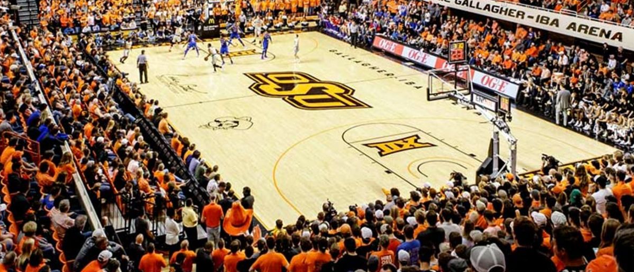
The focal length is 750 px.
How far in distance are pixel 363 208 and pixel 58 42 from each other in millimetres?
19623

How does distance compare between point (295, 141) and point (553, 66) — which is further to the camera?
point (553, 66)

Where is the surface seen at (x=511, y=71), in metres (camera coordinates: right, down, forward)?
(7.32, -2.44, 28.17)

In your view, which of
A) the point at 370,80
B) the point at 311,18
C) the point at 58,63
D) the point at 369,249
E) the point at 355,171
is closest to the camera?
the point at 369,249

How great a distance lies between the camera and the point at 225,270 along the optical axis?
35.7 feet

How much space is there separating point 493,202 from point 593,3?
19.3m

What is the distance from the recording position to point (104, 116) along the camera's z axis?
62.8ft

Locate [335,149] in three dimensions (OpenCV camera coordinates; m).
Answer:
(0.54, 0.40, 21.84)

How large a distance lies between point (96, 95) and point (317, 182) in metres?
7.69

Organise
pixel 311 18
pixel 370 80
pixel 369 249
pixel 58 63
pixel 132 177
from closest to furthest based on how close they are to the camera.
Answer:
pixel 369 249 → pixel 132 177 → pixel 58 63 → pixel 370 80 → pixel 311 18

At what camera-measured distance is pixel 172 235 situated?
1336 centimetres

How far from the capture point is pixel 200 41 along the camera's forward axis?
124ft

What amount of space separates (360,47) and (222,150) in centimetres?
1622

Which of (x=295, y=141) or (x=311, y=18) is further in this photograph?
(x=311, y=18)

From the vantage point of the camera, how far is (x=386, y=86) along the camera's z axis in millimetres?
29031

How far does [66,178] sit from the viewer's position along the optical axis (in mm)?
13064

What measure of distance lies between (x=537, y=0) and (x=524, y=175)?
13037mm

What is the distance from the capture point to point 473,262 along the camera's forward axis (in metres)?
7.00

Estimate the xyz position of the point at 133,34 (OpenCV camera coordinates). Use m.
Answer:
(-9.16, -5.07, 37.38)

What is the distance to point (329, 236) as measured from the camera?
1173 cm

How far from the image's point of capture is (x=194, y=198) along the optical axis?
1647 centimetres

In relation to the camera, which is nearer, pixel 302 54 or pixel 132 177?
pixel 132 177

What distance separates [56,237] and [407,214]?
5.60 m
